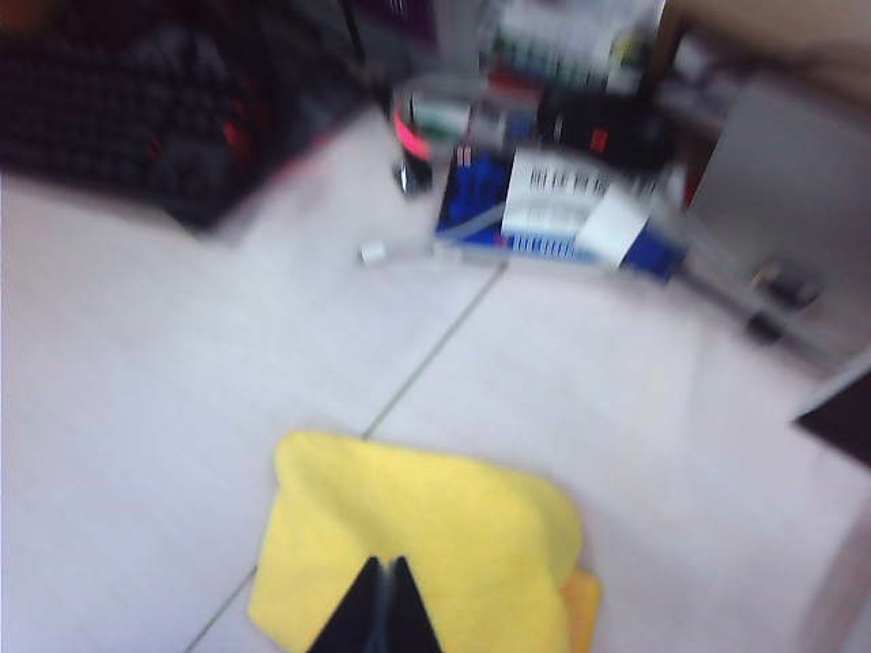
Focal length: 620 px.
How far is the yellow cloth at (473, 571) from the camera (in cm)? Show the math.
True size ~ 22.4 cm
Endpoints: (266, 535), (598, 593)
Apparent size = sqrt((598 - 266)**2 + (593 - 535)**2) = 337 px
Distance from the camera = focal length * true size / apparent size = 620 * 22.4 / 337 = 41.2 cm
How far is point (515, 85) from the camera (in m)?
0.538
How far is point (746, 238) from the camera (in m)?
0.463
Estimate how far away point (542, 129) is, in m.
0.522
